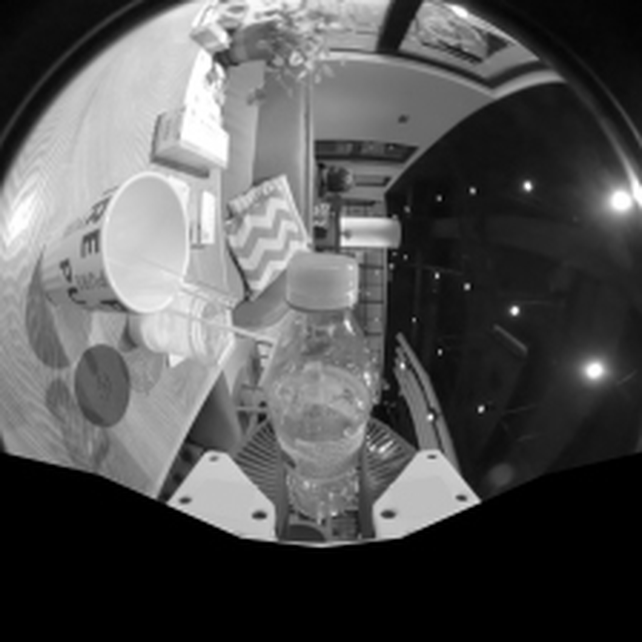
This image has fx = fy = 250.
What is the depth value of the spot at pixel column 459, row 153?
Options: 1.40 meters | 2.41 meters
2.41 meters
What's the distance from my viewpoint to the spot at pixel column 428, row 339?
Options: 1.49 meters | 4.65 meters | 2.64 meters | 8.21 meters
4.65 meters
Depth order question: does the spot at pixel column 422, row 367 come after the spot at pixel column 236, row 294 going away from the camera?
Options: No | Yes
Yes
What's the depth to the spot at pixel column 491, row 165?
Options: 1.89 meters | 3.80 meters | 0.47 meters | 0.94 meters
1.89 meters
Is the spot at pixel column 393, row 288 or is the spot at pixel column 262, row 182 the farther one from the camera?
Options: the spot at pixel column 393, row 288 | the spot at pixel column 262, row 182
the spot at pixel column 393, row 288
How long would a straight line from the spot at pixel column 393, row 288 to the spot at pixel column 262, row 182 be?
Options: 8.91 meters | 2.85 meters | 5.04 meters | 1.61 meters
5.04 meters
